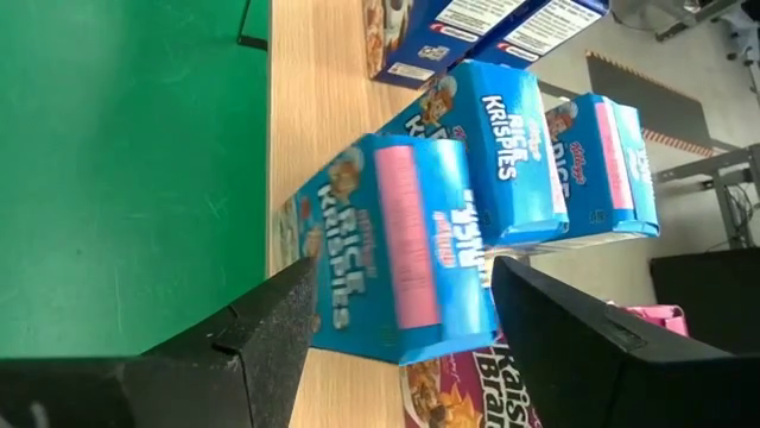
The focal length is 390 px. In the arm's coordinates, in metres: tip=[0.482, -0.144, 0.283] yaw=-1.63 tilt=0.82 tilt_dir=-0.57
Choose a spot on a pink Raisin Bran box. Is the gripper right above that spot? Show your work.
Pink Raisin Bran box: at (463, 388)
Going straight down, the gripper lands at: (414, 276)
Offset right in the image ~ 0.074 m
Offset up in the image ~ -0.039 m
Image right, in the arm's axes = (cos(yaw), sin(yaw)) = (cos(-1.63), sin(-1.63)) = (-0.059, -0.998)
Image up, in the arm's axes = (-sin(yaw), cos(yaw)) = (0.998, -0.059)
Move = offset right * image right + offset up * image up = 0.074 * (-0.059, -0.998) + (-0.039) * (0.998, -0.059) = (-0.043, -0.072) m
Goal = tip + move = (0.482, -0.144) + (-0.043, -0.072) = (0.439, -0.216) m
Length of the move = sqrt((-0.043)**2 + (-0.072)**2) = 0.084 m
Lined up (within 0.02 m)? 0.084 >= 0.02, so no
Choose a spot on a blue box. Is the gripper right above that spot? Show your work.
Blue box: at (420, 31)
Going straight down, the gripper lands at: (414, 276)
Offset right in the image ~ 0.046 m
Offset up in the image ~ 0.156 m
Image right, in the arm's axes = (cos(yaw), sin(yaw)) = (cos(-1.63), sin(-1.63)) = (-0.059, -0.998)
Image up, in the arm's axes = (-sin(yaw), cos(yaw)) = (0.998, -0.059)
Move = offset right * image right + offset up * image up = 0.046 * (-0.059, -0.998) + 0.156 * (0.998, -0.059) = (0.153, -0.055) m
Goal = tip + move = (0.482, -0.144) + (0.153, -0.055) = (0.635, -0.199) m
Length of the move = sqrt(0.153**2 + (-0.055)**2) = 0.163 m
Lined up (within 0.02 m)? 0.163 >= 0.02, so no
